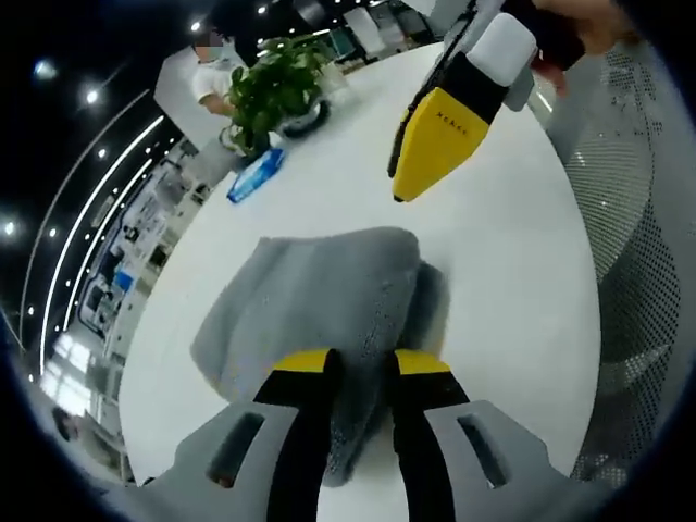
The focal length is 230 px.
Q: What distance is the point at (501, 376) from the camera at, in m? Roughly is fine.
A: around 0.10m
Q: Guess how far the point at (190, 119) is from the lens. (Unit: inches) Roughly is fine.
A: around 100in
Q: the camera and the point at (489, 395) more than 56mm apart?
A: yes
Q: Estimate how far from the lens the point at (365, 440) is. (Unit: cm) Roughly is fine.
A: around 11cm
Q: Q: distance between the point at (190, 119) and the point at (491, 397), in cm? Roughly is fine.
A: around 435cm
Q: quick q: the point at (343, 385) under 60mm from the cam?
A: no
